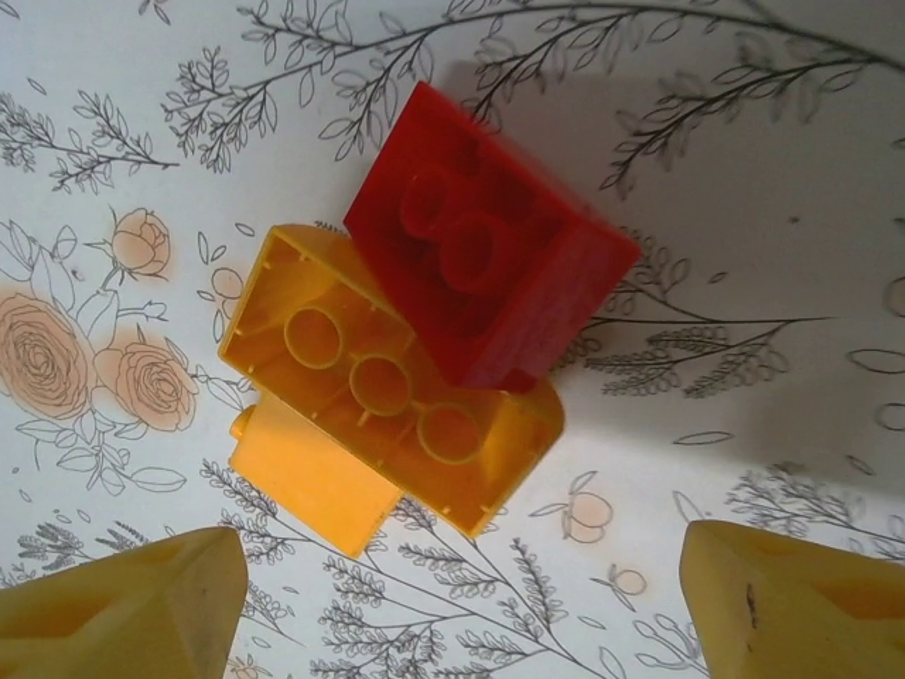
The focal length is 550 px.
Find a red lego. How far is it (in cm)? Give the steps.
Location: (488, 255)
Edges: (410, 323), (531, 167)
Span in the image = sqrt((531 - 410)^2 + (323 - 167)^2) = 197 px
Actual span: about 3.1 cm
Distance = focal length * actual span / span in the image = 550 * 3.1 / 197 = 8.7 cm
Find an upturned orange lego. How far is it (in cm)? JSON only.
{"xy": [375, 403], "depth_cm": 10.8}
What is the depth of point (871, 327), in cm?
9.7
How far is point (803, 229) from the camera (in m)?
0.096
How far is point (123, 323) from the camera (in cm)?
14.7
